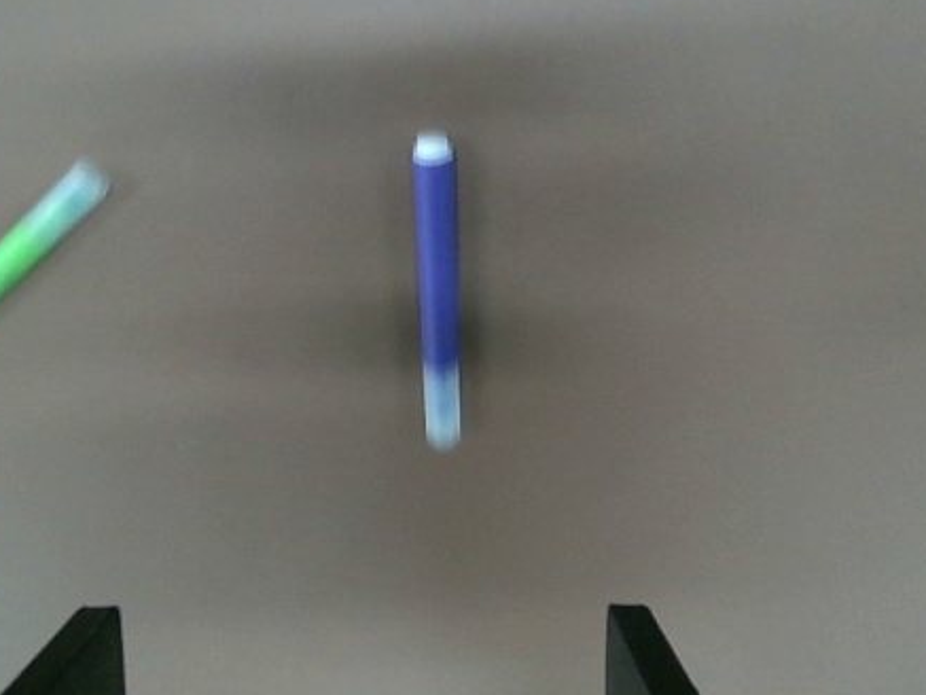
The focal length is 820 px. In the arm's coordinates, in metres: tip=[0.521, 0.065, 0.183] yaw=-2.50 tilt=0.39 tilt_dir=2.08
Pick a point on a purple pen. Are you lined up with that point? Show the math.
Purple pen: pixel (439, 287)
Going straight down, the gripper lands at: (413, 260)
Offset right in the picture ≈ 0.011 m
Offset up in the picture ≈ -0.009 m
Picture right, in the arm's axes = (cos(yaw), sin(yaw)) = (cos(-2.50), sin(-2.50)) = (-0.801, -0.598)
Picture up, in the arm's axes = (-sin(yaw), cos(yaw)) = (0.598, -0.801)
Move = offset right × picture right + offset up × picture up = 0.011 × (-0.801, -0.598) + (-0.009) × (0.598, -0.801) = (-0.014, 0.001) m
Target = tip + move = (0.521, 0.065) + (-0.014, 0.001) = (0.507, 0.066) m
Distance to move = √((-0.014)² + 0.001²) = 0.014 m
Lined up (within 0.02 m)? 0.014 < 0.02, so yes
